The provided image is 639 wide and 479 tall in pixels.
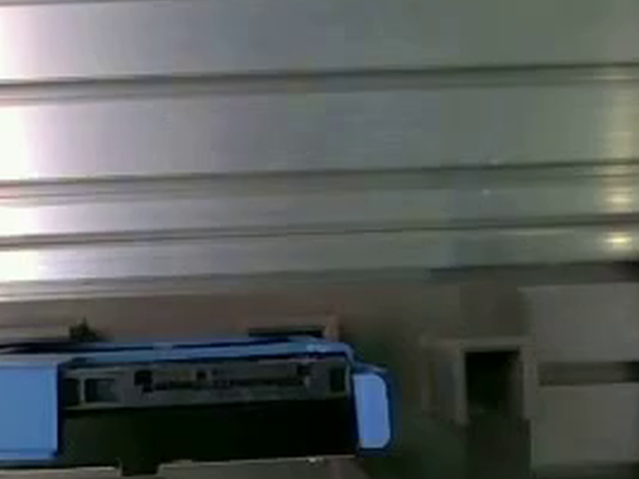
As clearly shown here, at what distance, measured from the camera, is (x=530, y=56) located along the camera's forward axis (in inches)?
15.40

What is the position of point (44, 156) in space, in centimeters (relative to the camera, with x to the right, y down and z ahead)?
(-10.9, -3.3, 36.6)

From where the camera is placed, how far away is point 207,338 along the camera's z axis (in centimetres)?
36.1

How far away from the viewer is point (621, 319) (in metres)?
0.390

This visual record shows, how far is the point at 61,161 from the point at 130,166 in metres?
0.028

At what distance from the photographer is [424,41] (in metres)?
0.386

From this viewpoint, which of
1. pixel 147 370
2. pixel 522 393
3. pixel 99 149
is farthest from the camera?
pixel 99 149

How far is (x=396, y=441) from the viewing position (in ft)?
1.220

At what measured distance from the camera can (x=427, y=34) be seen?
0.387m

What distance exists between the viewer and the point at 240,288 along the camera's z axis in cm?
37.3

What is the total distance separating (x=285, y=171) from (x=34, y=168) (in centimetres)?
9.9

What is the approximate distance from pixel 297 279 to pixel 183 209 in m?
0.053

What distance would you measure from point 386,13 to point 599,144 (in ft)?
0.328

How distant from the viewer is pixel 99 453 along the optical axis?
0.211m

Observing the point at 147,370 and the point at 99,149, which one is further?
the point at 99,149

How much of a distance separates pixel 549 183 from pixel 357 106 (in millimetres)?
82

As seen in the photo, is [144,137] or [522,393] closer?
[522,393]

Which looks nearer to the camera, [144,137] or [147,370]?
[147,370]

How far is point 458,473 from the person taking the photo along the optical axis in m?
0.374

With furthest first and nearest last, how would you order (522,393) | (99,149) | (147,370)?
(99,149) > (522,393) > (147,370)

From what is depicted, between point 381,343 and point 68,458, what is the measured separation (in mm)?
182

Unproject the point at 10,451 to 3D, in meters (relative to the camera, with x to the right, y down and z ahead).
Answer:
(-0.069, 0.047, 0.204)

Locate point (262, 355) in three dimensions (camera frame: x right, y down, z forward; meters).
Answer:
(-0.014, 0.028, 0.229)
